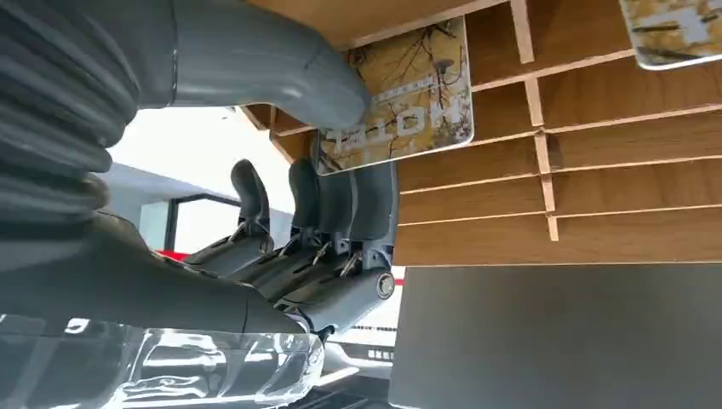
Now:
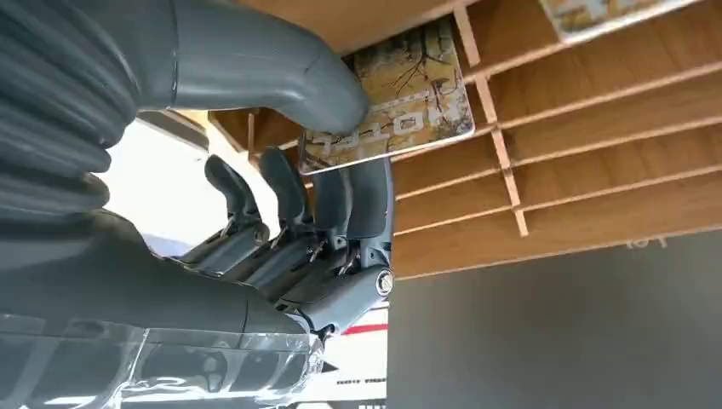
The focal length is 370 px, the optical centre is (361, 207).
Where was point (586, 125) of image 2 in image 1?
[645, 137]
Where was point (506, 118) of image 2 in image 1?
[553, 123]
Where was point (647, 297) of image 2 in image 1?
[679, 314]
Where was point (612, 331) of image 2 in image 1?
[634, 342]
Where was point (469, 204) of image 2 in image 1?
[500, 204]
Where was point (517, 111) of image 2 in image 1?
[567, 116]
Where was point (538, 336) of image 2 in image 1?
[554, 337]
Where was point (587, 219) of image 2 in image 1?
[627, 232]
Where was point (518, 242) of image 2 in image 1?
[548, 246]
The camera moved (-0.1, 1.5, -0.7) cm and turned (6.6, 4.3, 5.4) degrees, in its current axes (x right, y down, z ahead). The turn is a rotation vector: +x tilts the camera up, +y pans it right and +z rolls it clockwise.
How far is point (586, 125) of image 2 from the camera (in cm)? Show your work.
Match in image 1: (645, 137)
Lens distortion: small
Corrected for the turn = (645, 137) rotated by (-6.6, -4.3, -5.4) degrees = (593, 160)
Shift in y = 160 - 125 = 35 px
Pixels from centre = 160 - 207 = -47 px
Depth = (focal length · move down - pixels from centre · move ahead) / shift = (370 · 1.5 - (-47) · (-0.7)) / 35 = (555 - 32.9) / 35 = 522.1 / 35 = 14.9 cm
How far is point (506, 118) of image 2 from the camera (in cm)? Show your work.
Match in image 1: (553, 123)
Lens distortion: small
Corrected for the turn = (553, 123) rotated by (-6.6, -4.3, -5.4) degrees = (509, 154)
Shift in y = 154 - 118 = 36 px
Pixels from centre = 154 - 207 = -53 px
Depth = (focal length · move down - pixels from centre · move ahead) / shift = (370 · 1.5 - (-53) · (-0.7)) / 36 = (555 - 37.1) / 36 = 517.9 / 36 = 14.4 cm
